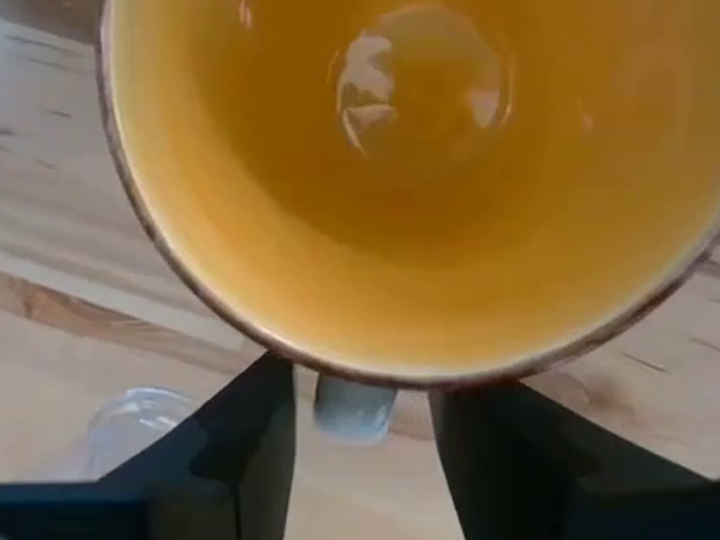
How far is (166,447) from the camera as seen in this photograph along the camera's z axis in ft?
0.210

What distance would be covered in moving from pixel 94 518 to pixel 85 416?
0.672 feet

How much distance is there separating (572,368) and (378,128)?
3.96 inches

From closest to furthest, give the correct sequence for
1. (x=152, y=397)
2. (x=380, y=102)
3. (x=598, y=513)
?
1. (x=598, y=513)
2. (x=380, y=102)
3. (x=152, y=397)

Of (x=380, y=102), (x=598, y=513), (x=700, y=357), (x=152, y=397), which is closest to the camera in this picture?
(x=598, y=513)

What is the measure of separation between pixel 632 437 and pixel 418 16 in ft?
0.489

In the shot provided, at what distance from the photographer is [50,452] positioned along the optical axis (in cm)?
21.9

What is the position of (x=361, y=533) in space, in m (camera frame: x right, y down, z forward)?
(0.000, 0.101, 0.213)

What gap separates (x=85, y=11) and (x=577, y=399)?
20.2 cm

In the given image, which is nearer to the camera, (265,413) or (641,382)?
(265,413)

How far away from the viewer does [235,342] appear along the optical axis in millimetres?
197

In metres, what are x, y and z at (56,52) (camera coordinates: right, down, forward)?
(-0.099, -0.071, 0.174)

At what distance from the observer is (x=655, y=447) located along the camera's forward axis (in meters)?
0.191

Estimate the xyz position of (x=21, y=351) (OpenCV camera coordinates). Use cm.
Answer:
(-13.2, 3.2, 20.7)

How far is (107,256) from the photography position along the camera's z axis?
0.630ft

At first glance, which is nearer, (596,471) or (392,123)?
(596,471)

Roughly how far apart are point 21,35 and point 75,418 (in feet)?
0.464

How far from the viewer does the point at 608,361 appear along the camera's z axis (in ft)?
0.606

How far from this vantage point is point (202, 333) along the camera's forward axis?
0.645 feet

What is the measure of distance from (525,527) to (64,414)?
0.200 metres

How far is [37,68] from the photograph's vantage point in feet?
0.578

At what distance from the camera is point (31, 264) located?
0.644ft
